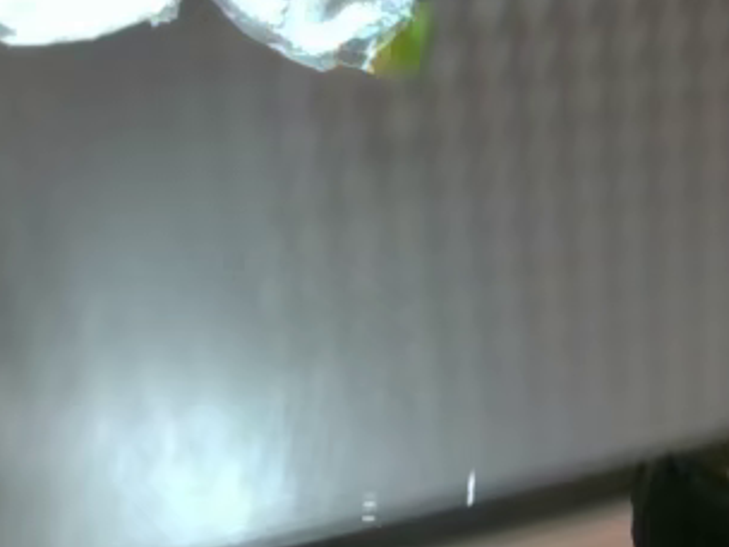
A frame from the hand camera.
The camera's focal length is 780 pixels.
**Question:** Distance from the surface at (526, 517) to the surface at (576, 524)?
**Answer:** 0.026 m

**Question:** For my depth test, please say which of the surface at (701, 509) and the surface at (241, 406) is the farther object.
**Answer:** the surface at (241, 406)

**Question:** Looking at this photo, what's the depth of the surface at (241, 262)?
**Answer:** 0.268 m

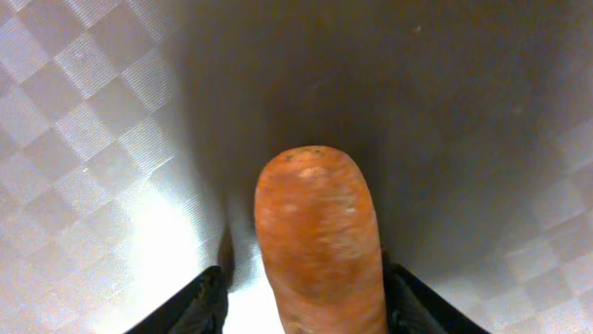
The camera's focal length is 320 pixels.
**Question:** Distance from the surface at (164, 64) to the surface at (119, 118)?
**Answer:** 0.019 m

**Question:** Looking at this photo, what's the depth of the surface at (292, 216)?
**Answer:** 0.073 m

